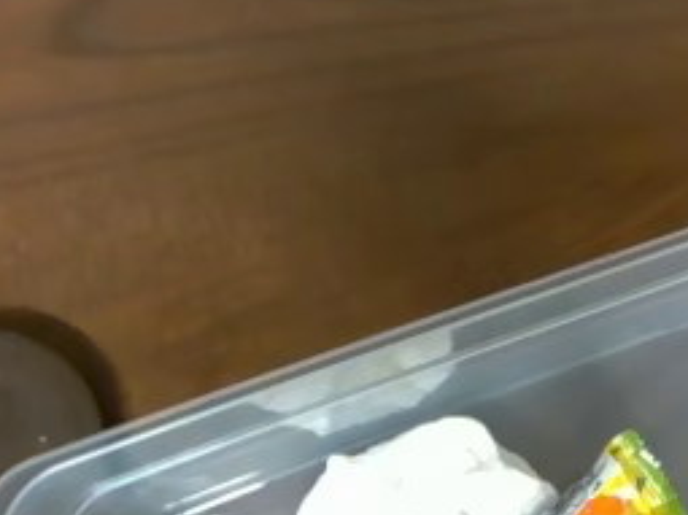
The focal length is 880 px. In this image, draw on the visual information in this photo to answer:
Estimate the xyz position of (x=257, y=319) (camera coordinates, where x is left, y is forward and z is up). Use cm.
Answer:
(3.1, 35.3, -2.5)

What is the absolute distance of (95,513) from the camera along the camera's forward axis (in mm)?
267

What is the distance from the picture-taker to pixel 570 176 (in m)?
0.365

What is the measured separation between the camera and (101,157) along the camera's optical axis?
384 mm

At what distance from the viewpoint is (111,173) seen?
381mm

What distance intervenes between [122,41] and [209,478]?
7.69 inches

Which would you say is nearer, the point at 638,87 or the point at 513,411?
the point at 513,411

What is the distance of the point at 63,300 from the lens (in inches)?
14.27

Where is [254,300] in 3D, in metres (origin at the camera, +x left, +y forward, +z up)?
(0.033, 0.356, -0.017)

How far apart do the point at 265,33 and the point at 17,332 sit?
159 millimetres

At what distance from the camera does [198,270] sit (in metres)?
0.363

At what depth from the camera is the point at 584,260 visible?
1.155 feet

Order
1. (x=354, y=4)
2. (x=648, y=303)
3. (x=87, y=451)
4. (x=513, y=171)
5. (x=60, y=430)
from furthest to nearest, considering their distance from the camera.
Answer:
(x=354, y=4) > (x=513, y=171) > (x=60, y=430) > (x=648, y=303) > (x=87, y=451)

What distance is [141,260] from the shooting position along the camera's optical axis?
0.366 m

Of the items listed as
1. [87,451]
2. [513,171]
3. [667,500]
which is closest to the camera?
[87,451]

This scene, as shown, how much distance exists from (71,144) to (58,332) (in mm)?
80

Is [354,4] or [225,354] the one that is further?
[354,4]

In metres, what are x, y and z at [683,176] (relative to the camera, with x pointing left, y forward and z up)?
(-0.147, 0.362, 0.036)

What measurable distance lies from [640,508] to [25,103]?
0.293 meters

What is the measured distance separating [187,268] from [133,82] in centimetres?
8.8

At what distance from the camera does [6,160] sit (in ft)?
1.266

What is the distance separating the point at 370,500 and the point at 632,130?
19.5 cm
